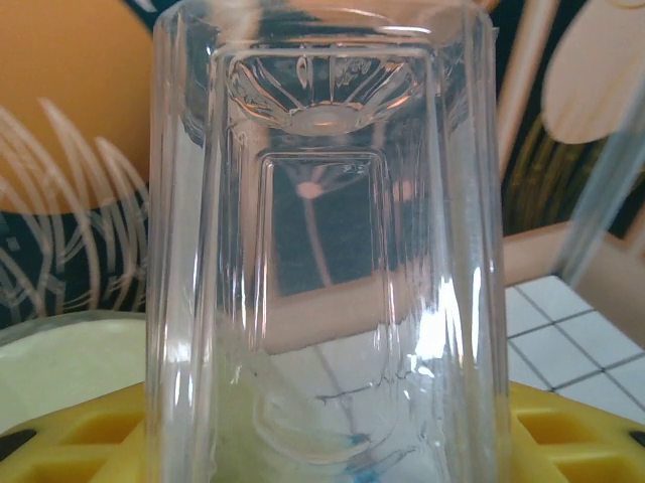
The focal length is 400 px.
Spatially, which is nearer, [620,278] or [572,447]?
[572,447]

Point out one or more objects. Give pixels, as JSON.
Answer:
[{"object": "bottle", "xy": [323, 242]}]

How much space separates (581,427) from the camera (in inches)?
2.69

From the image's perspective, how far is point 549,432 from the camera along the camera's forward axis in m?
0.072

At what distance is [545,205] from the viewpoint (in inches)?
26.84

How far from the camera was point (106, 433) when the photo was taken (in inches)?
2.86

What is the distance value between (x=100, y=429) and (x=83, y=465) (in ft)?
0.050

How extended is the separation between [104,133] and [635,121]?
737 mm

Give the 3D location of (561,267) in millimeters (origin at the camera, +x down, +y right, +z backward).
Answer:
(47, 484, -793)

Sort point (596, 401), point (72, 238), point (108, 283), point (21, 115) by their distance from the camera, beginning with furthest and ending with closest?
point (596, 401) → point (108, 283) → point (72, 238) → point (21, 115)

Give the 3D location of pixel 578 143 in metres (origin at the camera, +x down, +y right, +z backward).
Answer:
(-0.157, 0.405, -0.618)

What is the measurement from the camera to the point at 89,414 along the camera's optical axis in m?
0.071

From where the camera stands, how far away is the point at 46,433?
0.064 meters

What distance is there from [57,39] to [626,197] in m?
0.815

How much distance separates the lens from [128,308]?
0.491 meters

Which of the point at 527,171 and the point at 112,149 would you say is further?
the point at 527,171

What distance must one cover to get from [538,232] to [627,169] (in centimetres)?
16.5

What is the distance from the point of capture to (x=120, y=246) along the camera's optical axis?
439 millimetres
